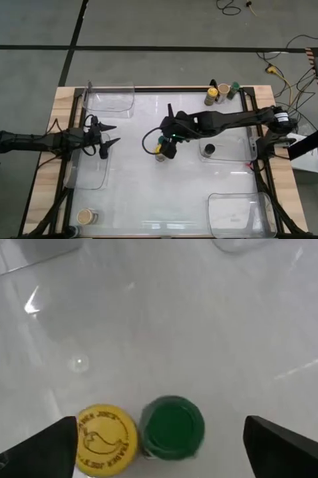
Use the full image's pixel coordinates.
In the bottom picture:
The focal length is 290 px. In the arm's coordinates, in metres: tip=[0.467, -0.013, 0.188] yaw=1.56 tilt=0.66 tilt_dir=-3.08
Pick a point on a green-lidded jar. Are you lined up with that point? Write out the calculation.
Green-lidded jar: at (172, 429)
Where the gripper would land if it went straight down: (164, 449)
Offset right in the picture ≈ 0.006 m
Offset up in the picture ≈ 0.014 m
Picture right, in the arm's axes = (cos(yaw), sin(yaw)) = (cos(1.56), sin(1.56)) = (0.011, 1.000)
Picture up, in the arm's axes = (-sin(yaw), cos(yaw)) = (-1.000, 0.011)
Move = offset right * picture right + offset up * picture up = 0.006 * (0.011, 1.000) + 0.014 * (-1.000, 0.011) = (-0.014, 0.006) m
Goal = tip + move = (0.467, -0.013) + (-0.014, 0.006) = (0.453, -0.007) m
Length of the move = sqrt((-0.014)^2 + 0.006^2) = 0.015 m
Lined up (within 0.02 m)? 0.015 < 0.02, so yes
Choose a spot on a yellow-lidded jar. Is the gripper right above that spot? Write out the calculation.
Yellow-lidded jar: at (105, 440)
Where the gripper would land if it went straight down: (164, 449)
Offset right in the picture ≈ -0.039 m
Offset up in the picture ≈ 0.007 m
Picture right, in the arm's axes = (cos(yaw), sin(yaw)) = (cos(1.56), sin(1.56)) = (0.011, 1.000)
Picture up, in the arm's axes = (-sin(yaw), cos(yaw)) = (-1.000, 0.011)
Move = offset right * picture right + offset up * picture up = -0.039 * (0.011, 1.000) + 0.007 * (-1.000, 0.011) = (-0.007, -0.039) m
Goal = tip + move = (0.467, -0.013) + (-0.007, -0.039) = (0.460, -0.052) m
Length of the move = sqrt((-0.007)^2 + (-0.039)^2) = 0.040 m
Lined up (within 0.02 m)? 0.040 >= 0.02, so no
